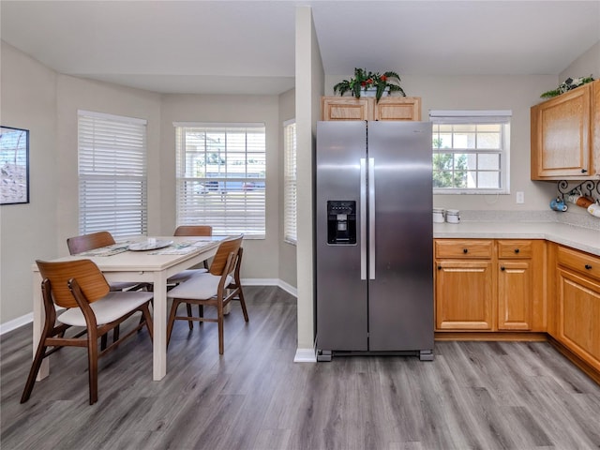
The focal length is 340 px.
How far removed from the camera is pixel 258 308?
371 centimetres

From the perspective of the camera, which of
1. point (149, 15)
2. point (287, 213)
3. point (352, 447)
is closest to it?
point (352, 447)

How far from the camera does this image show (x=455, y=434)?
1741 millimetres

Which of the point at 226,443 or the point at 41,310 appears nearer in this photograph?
the point at 226,443

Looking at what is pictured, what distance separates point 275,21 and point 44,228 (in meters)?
3.09

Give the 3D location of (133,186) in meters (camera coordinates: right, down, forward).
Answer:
(-2.14, -0.50, 4.36)

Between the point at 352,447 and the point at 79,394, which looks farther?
the point at 79,394

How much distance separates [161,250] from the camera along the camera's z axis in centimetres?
273

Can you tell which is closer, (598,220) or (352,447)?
(352,447)

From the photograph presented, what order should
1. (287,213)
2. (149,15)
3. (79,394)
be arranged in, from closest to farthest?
(79,394)
(149,15)
(287,213)

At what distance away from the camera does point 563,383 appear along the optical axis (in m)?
2.19

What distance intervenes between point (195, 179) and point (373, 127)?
2889 mm

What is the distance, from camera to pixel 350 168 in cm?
244

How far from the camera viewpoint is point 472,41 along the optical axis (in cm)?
288

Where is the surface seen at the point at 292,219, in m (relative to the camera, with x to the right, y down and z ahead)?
(-0.09, -0.07, 4.34)

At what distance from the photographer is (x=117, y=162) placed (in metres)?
4.22

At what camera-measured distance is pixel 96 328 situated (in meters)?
2.06

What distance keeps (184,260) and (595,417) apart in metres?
2.70

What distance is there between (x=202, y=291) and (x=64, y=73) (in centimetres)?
299

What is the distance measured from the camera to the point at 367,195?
2.43 m

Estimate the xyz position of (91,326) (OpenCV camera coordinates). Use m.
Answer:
(-1.25, 0.61, 2.03)

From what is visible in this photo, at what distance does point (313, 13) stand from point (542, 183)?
279 cm

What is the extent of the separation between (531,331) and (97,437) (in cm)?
310
